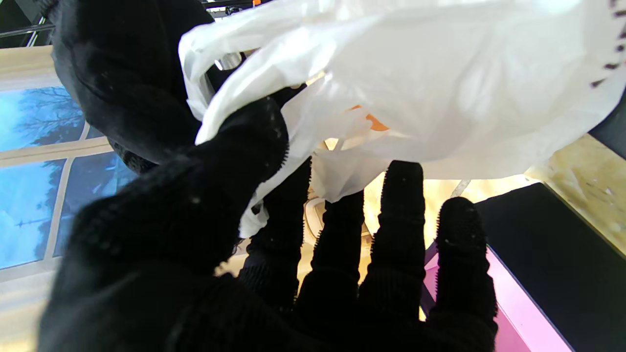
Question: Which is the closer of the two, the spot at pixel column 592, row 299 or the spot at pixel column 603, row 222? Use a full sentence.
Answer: Of the spot at pixel column 592, row 299 and the spot at pixel column 603, row 222, the shallower in depth is the spot at pixel column 592, row 299.

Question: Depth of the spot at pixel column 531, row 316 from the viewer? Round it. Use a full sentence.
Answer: Looking through the camera, the spot at pixel column 531, row 316 is about 9 inches away.

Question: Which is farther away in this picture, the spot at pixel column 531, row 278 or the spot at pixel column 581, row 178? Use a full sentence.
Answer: From the camera's viewpoint, the farther of the spot at pixel column 531, row 278 and the spot at pixel column 581, row 178 is the spot at pixel column 581, row 178.

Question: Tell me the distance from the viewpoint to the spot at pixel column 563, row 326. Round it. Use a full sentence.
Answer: From the look of it, the spot at pixel column 563, row 326 is 5 inches from the camera.

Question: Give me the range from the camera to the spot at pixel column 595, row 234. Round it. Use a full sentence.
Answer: The spot at pixel column 595, row 234 appears at a camera distance of 7 inches.

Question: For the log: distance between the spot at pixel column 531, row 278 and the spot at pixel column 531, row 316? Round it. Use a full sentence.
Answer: The spot at pixel column 531, row 278 and the spot at pixel column 531, row 316 are 5 inches apart.

